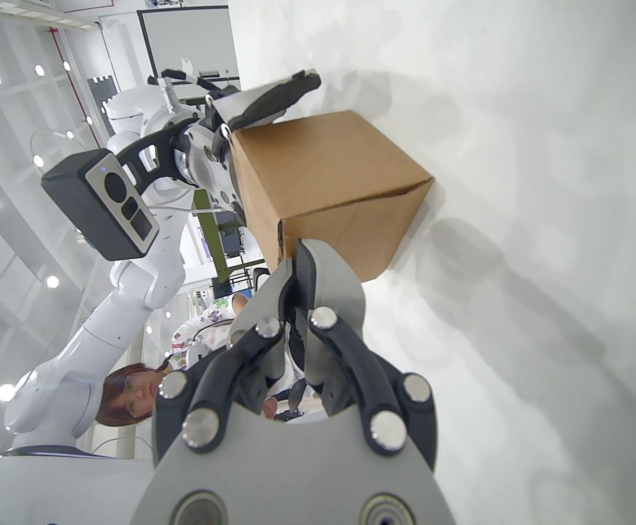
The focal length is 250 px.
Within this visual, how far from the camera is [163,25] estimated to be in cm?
97.7

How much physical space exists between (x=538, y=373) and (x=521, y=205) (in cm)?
6.8

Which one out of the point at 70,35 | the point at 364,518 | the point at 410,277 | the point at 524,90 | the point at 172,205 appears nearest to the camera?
the point at 364,518

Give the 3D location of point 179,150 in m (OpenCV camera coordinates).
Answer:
(-0.118, -0.096, 0.198)

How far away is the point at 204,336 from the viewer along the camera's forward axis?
2.885ft

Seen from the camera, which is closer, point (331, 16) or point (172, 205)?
point (331, 16)

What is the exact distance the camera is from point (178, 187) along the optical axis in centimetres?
28.6

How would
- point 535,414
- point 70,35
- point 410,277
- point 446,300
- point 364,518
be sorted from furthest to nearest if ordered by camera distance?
point 70,35, point 410,277, point 446,300, point 535,414, point 364,518

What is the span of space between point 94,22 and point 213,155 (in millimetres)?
6996

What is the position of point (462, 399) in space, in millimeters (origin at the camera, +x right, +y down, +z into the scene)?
(86, 82, 148)

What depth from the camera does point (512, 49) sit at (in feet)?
0.234

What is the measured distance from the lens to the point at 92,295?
4.603 m

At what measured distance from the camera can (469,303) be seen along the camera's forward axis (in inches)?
4.83

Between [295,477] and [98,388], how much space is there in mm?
580

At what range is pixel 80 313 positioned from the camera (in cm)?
427.8

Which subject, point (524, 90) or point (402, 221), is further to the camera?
point (402, 221)

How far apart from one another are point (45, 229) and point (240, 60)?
18.681 ft

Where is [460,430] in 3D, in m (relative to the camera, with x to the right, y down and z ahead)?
(0.091, 0.108, 0.159)

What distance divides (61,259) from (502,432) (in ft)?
20.113

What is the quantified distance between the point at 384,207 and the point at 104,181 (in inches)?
6.13

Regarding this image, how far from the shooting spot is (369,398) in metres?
0.064

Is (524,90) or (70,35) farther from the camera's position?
(70,35)

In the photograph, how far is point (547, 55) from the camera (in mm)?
64
